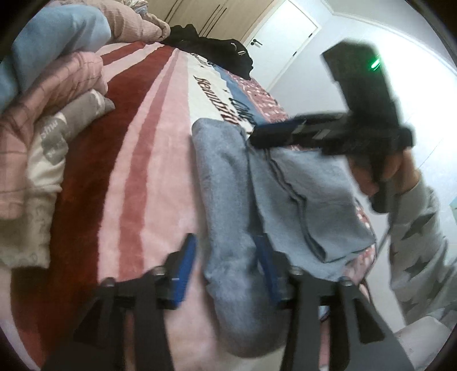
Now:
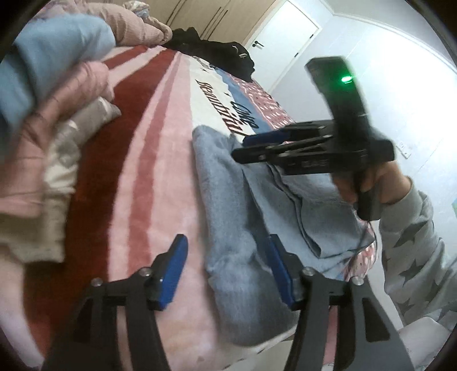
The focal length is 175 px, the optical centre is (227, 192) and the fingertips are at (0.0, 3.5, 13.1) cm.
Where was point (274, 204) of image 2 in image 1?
[276, 205]
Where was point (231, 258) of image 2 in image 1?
[232, 264]
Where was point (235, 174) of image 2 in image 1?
[239, 171]
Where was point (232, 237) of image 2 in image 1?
[232, 241]
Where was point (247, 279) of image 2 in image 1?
[249, 287]
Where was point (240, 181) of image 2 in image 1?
[243, 179]
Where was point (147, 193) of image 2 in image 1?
[141, 191]
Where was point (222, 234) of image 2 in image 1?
[223, 238]
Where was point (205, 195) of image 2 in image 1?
[206, 194]
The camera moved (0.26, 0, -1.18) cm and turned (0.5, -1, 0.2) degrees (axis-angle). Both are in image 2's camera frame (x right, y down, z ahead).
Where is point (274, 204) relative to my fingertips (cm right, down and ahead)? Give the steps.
Same point in image 1: (276, 205)
Lens distortion: small
Corrected for the turn = (276, 205) rotated by (-0.5, 1, -0.2) degrees = (279, 206)
Disparity in x = 279 − 274 = 5 px, too small to triangulate
Depth by eye ≈ 17.0 cm
Right of the camera = (x − centre x) × depth / focal length = (274 − 227) × 17.0 / 175 = 4.6 cm
Down from the camera = (y − centre y) × depth / focal length = (204 − 192) × 17.0 / 175 = 1.2 cm
Offset = (right, down, depth) − fingertips = (4.6, 1.2, 17.0) − (0.0, 3.5, 13.1) = (4.6, -2.3, 3.9) cm
Is that point where the fingertips would close? no
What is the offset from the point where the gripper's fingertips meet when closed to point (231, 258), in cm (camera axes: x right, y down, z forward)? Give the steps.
Same point in image 1: (232, 264)
Lens distortion: small
Corrected for the turn = (232, 264) rotated by (-0.5, 1, -0.2) degrees = (235, 266)
Disparity in y = 266 − 258 = 8 px, too small to triangulate
Depth by eye ≈ 12.1 cm
Right of the camera ≈ 0.3 cm
Down from the camera ≈ 4.8 cm
Offset = (right, down, depth) − fingertips = (0.3, 4.8, 12.1) − (0.0, 3.5, 13.1) = (0.3, 1.3, -1.0) cm
Is that point where the fingertips would close? maybe
